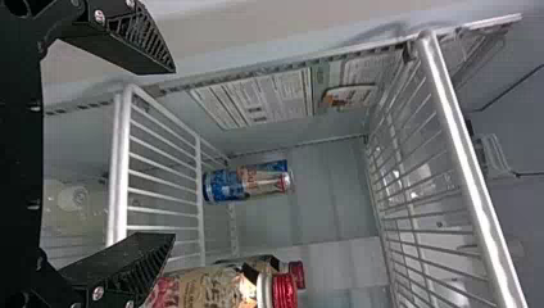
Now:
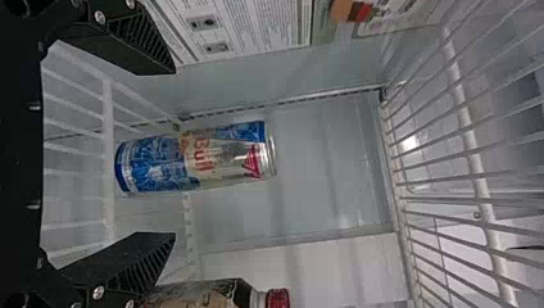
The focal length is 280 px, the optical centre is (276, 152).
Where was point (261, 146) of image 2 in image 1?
[285, 174]
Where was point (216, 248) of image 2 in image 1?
[251, 248]
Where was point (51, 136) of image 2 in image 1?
[141, 169]
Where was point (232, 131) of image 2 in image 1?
[269, 166]
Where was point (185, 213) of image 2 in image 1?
[230, 222]
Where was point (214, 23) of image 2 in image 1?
[261, 109]
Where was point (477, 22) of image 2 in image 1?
[397, 109]
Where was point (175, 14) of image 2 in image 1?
[241, 106]
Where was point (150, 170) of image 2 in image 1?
[222, 188]
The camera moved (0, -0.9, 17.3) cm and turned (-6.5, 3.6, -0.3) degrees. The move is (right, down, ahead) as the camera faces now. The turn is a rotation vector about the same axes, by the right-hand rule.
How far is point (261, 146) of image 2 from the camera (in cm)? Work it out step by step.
Same point in image 1: (285, 174)
Lens distortion: small
With the camera's turn undone = (285, 174) rotated by (6.5, -3.6, 0.3) degrees = (267, 142)
Disparity in x = 267 - 261 = 6 px, too small to triangulate
Estimated depth ≈ 22.5 cm
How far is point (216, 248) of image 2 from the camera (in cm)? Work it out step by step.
Same point in image 1: (251, 248)
Lens distortion: small
With the camera's turn undone = (251, 248) rotated by (6.5, -3.6, 0.3) degrees = (234, 214)
Disparity in y = 214 - 248 = -34 px
Pixels from centre = 214 - 152 = 62 px
Depth = (focal length * move down - pixels from centre * move ahead) / disparity = (280 * (-0.9) - 62 * 17.3) / (-34) = (-252 - 1072.6) / (-34) = -1324.6 / (-34) = 39.0 cm
